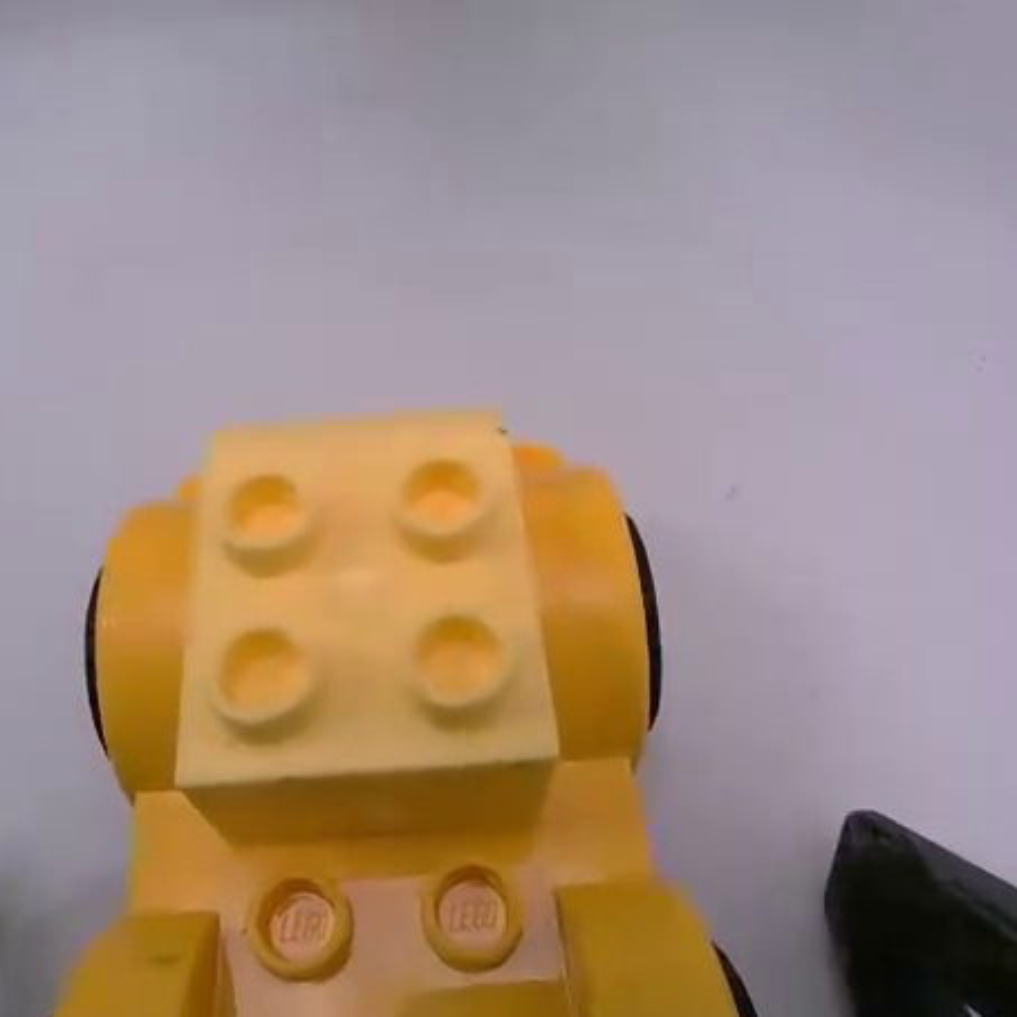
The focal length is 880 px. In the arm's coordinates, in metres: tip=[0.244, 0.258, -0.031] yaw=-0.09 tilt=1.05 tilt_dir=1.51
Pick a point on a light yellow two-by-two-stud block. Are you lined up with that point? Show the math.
Light yellow two-by-two-stud block: pixel (361, 594)
Spot straight below the gripper: (403, 870)
Gap right in the picture ≈ -0.002 m
Gap up in the picture ≈ 0.017 m
Picture right, in the arm's axes = (cos(yaw), sin(yaw)) = (cos(-0.09), sin(-0.09)) = (0.996, -0.090)
Picture up, in the arm's axes = (-sin(yaw), cos(yaw)) = (0.090, 0.996)
Move = gap right × picture right + gap up × picture up = -0.002 × (0.996, -0.090) + 0.017 × (0.090, 0.996) = (0.000, 0.017) m
New position = tip + move = (0.244, 0.258) + (0.000, 0.017) = (0.244, 0.275) m
Distance to move = √(0.000² + 0.017²) = 0.017 m
Lined up (within 0.02 m)? 0.017 < 0.02, so yes
